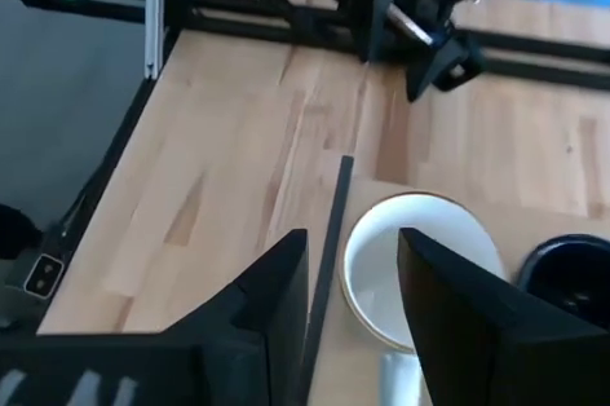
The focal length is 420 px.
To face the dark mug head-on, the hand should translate 18cm to the right and 12cm down.
